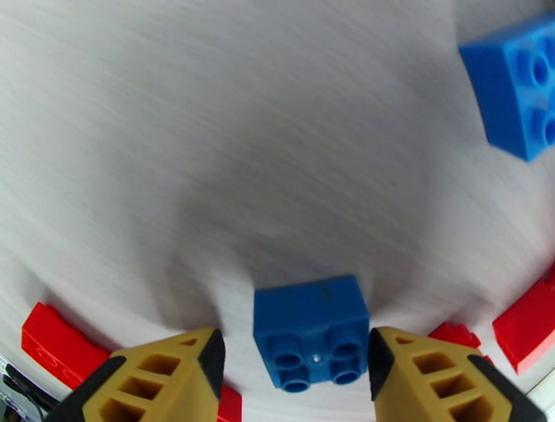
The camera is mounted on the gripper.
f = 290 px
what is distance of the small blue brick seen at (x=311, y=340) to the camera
6.9 centimetres.
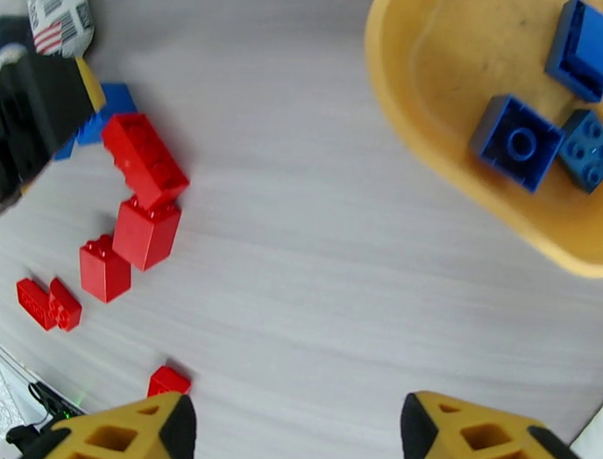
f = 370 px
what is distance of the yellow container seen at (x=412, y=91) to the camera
17.3 centimetres.
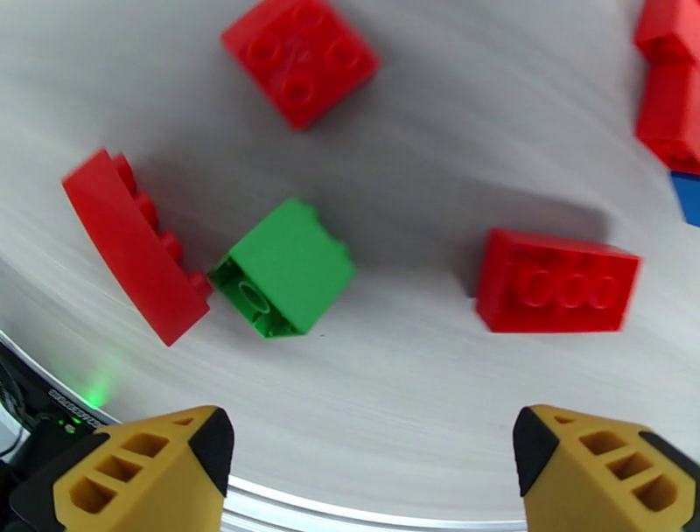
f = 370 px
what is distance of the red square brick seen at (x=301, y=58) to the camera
9.0 centimetres.
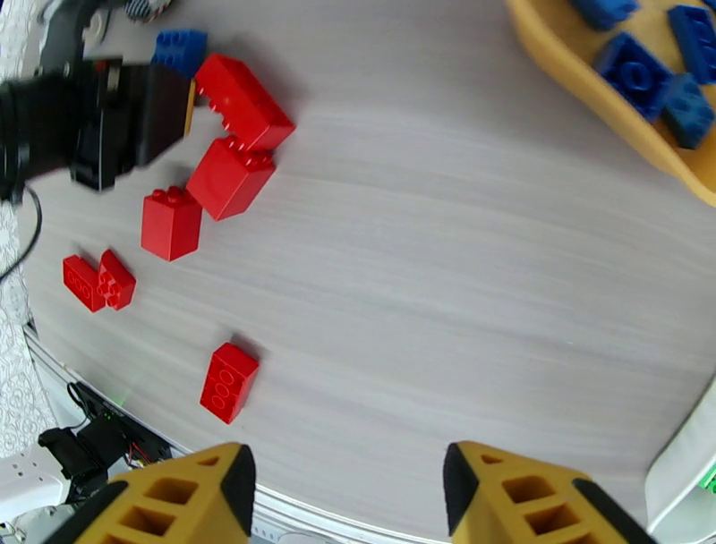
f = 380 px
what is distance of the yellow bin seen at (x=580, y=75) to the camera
10.1 centimetres.
